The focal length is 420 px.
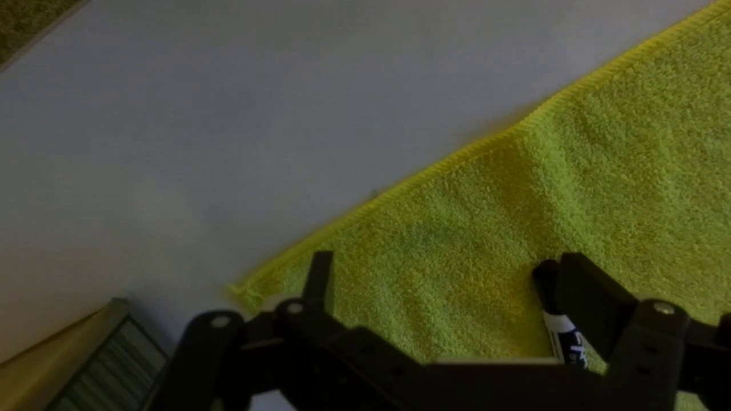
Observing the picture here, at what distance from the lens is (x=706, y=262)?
9.08 inches

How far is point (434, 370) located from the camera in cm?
8.9

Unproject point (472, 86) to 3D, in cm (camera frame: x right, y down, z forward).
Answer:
(4.9, -5.8, 20.0)

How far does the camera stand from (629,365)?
8.6 cm

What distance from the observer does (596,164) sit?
0.703ft

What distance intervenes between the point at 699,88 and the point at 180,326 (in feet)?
0.983

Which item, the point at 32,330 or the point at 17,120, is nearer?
the point at 17,120

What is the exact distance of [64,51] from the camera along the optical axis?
7.44 inches

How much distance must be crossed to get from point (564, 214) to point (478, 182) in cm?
4.9

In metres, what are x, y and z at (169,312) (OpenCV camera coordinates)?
(-0.114, 0.060, 0.241)

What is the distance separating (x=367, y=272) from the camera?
0.756ft

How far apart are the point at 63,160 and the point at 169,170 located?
0.167ft

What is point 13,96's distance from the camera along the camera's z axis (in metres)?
0.196

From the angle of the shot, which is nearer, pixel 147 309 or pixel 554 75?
pixel 554 75

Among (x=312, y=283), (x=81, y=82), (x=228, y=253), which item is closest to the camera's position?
(x=312, y=283)

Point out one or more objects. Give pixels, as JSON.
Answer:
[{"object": "pen", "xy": [559, 325]}]

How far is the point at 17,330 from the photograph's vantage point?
0.795 ft

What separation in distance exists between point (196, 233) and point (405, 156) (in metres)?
0.118
